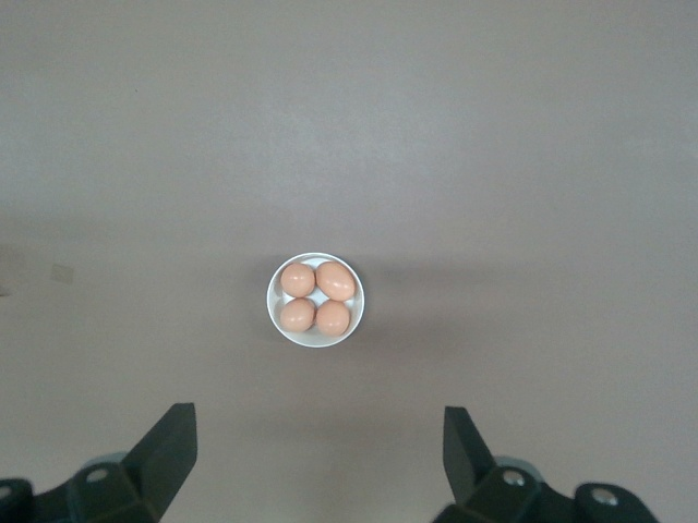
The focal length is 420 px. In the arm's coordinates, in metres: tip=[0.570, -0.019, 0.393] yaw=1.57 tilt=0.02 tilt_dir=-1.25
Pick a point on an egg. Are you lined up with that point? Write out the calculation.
Egg: at (335, 280)
Spot straight below the gripper: (346, 276)
Offset right in the picture ≈ -0.013 m
Offset up in the picture ≈ -0.005 m
Picture right, in the arm's axes = (cos(yaw), sin(yaw)) = (cos(1.57), sin(1.57)) = (0.001, 1.000)
Picture up, in the arm's axes = (-sin(yaw), cos(yaw)) = (-1.000, 0.001)
Move = offset right · picture right + offset up · picture up = -0.013 · (0.001, 1.000) + (-0.005) · (-1.000, 0.001) = (0.005, -0.013) m
New position = tip + move = (0.570, -0.019) + (0.005, -0.013) = (0.575, -0.032) m
Length of the move = √(0.005² + (-0.013)²) = 0.014 m
Lined up (within 0.02 m)? 0.014 < 0.02, so yes
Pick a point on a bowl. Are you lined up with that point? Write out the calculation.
Bowl: at (313, 338)
Spot straight below the gripper: (346, 276)
Offset right in the picture ≈ -0.042 m
Offset up in the picture ≈ -0.082 m
Picture right, in the arm's axes = (cos(yaw), sin(yaw)) = (cos(1.57), sin(1.57)) = (0.001, 1.000)
Picture up, in the arm's axes = (-sin(yaw), cos(yaw)) = (-1.000, 0.001)
Move = offset right · picture right + offset up · picture up = -0.042 · (0.001, 1.000) + (-0.082) · (-1.000, 0.001) = (0.082, -0.042) m
New position = tip + move = (0.570, -0.019) + (0.082, -0.042) = (0.652, -0.061) m
Length of the move = √(0.082² + (-0.042)²) = 0.092 m
Lined up (within 0.02 m)? 0.092 ≥ 0.02, so no
